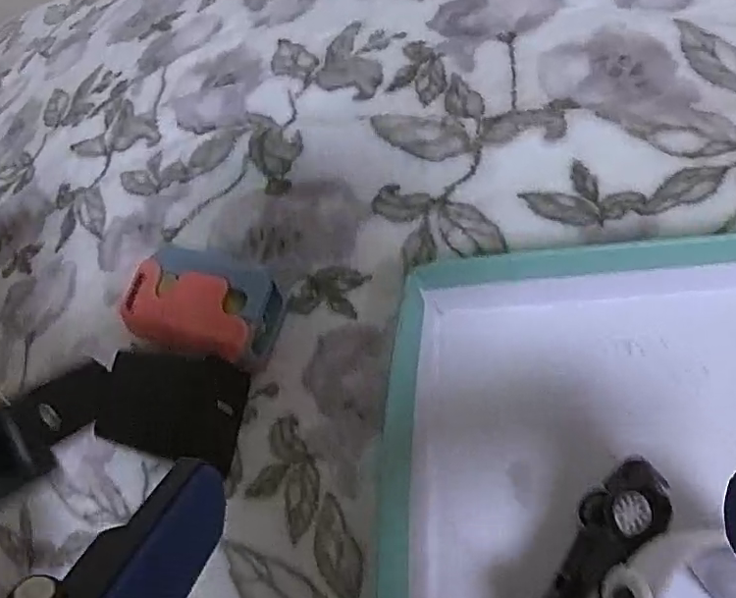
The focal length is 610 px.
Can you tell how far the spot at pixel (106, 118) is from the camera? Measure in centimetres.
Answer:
That's 35.4 centimetres.
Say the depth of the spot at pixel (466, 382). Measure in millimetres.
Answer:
Close to 202 millimetres.
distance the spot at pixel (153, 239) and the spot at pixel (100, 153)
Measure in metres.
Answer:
Roughly 0.095 metres.
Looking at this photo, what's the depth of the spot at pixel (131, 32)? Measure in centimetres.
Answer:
Approximately 40.1 centimetres.
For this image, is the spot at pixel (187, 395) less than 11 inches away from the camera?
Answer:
yes
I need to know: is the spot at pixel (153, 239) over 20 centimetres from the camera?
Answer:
yes
